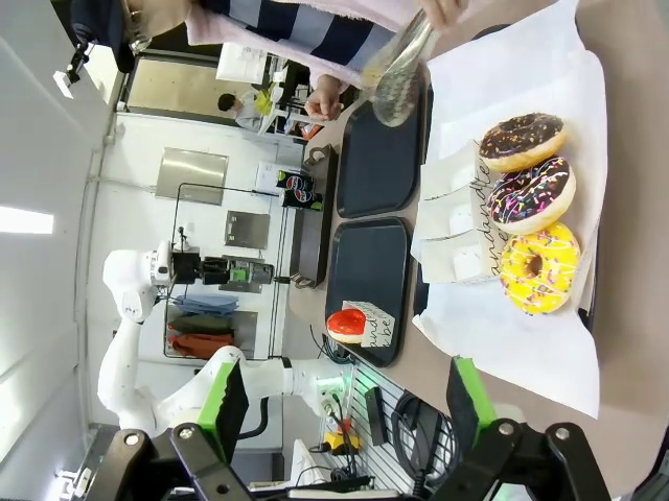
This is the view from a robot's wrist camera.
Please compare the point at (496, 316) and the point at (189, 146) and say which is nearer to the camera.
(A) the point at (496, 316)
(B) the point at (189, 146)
A

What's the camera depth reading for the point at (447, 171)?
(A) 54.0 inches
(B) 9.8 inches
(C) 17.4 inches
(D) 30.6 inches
C

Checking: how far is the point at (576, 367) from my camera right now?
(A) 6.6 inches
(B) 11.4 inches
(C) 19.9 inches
B

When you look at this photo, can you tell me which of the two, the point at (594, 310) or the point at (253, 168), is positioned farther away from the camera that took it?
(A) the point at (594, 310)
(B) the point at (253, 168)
B

